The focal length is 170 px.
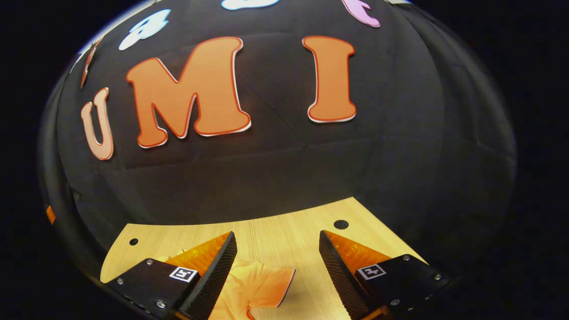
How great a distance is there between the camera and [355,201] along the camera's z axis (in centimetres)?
63.6

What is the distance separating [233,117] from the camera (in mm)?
409

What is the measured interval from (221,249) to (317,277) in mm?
364

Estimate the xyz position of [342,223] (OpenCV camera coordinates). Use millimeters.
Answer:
(212, 255, 520)

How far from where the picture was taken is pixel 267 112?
428 mm

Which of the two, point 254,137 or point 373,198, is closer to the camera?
point 254,137

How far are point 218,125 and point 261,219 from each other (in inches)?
16.70

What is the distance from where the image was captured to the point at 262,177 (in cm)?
52.9

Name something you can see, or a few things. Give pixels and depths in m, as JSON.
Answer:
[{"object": "wooden table", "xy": [283, 230], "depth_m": 0.520}]

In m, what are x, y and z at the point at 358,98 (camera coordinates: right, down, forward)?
(0.245, -0.227, 0.463)

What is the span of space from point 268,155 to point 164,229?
0.585 m

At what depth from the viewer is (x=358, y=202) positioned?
624 millimetres

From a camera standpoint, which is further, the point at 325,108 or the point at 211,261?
the point at 325,108

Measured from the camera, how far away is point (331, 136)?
0.504 metres

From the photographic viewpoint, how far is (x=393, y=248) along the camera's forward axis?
34.7 cm

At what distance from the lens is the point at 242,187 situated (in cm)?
53.1

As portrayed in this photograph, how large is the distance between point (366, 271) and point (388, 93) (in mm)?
646

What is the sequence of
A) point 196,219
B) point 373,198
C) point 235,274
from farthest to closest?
point 373,198 > point 196,219 > point 235,274
